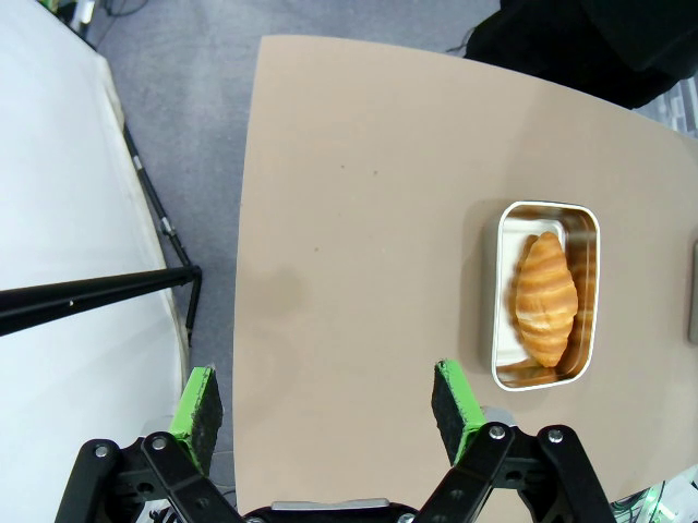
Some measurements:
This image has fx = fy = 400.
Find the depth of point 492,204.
Point 492,204 sits about 40.2 centimeters away.
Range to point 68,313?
It's 43.9 centimeters away.
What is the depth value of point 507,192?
Close to 40.4 centimeters.
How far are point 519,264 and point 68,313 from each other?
They're about 56.5 centimeters apart.
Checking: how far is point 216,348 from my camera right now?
Looks like 133.1 centimeters.
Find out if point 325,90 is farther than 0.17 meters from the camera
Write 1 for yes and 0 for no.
1
